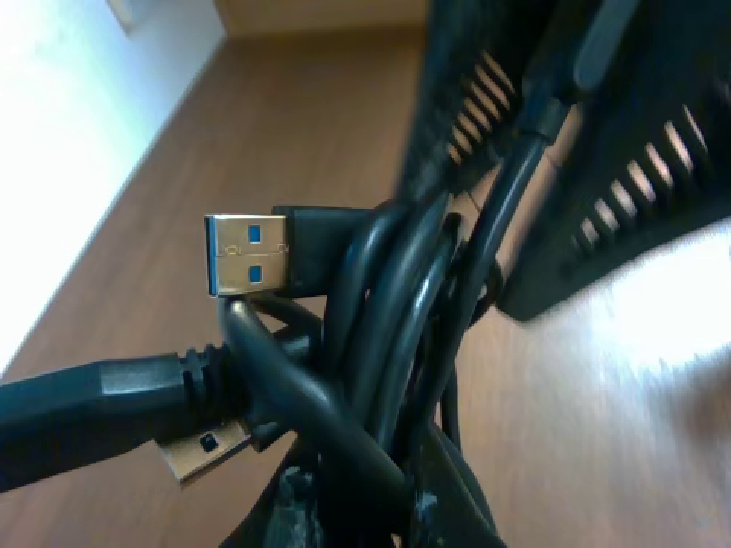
how far is it the spot at pixel (47, 401) to the spot at pixel (101, 204)
(Unit: cm) Digits only. 65.6
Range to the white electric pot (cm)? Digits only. not visible
Is the spot at pixel (399, 267) at a shallower depth than the spot at pixel (393, 121)? yes
